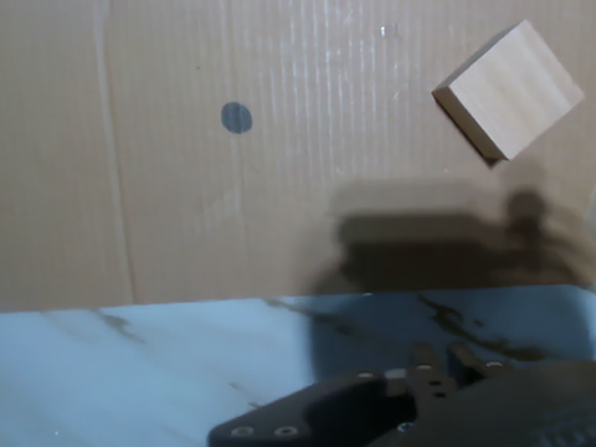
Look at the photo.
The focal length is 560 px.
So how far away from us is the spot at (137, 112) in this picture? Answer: 40.6cm.
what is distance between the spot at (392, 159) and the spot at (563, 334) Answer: 19.0cm.
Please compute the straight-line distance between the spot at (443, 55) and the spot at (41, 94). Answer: 28.0cm.
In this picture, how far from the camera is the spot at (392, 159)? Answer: 39.9cm.
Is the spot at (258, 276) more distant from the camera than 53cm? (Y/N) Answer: N.
